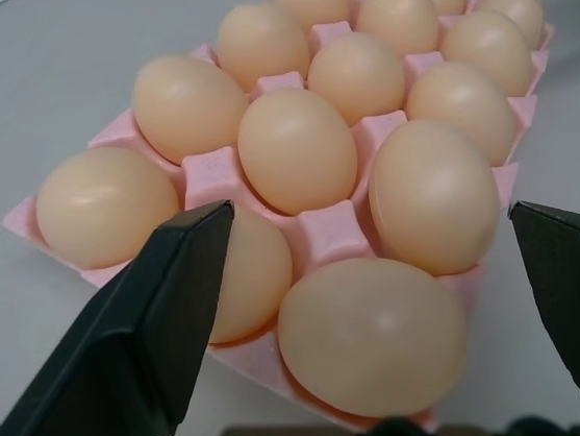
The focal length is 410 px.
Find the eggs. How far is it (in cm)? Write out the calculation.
Location: (296, 150)
Endpoints: (244, 168), (349, 130)
Apparent size = sqrt((349 - 244)^2 + (168 - 130)^2) = 112 px
Actual size: about 3.6 cm
Distance from the camera = focal length * actual size / apparent size = 410 * 3.6 / 112 = 13.2 cm
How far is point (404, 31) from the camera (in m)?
0.178
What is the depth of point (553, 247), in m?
0.085
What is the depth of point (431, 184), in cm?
11.0
